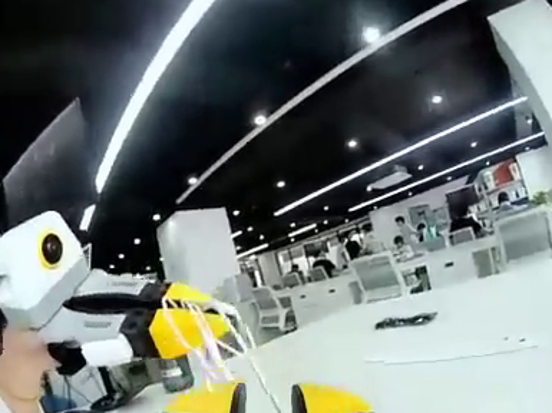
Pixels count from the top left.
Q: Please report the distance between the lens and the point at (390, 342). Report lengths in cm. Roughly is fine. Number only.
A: 60
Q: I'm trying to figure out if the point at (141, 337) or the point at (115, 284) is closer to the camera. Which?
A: point at (141, 337)
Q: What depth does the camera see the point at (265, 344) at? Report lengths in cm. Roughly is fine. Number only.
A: 84
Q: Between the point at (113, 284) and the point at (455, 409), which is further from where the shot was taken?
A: point at (455, 409)
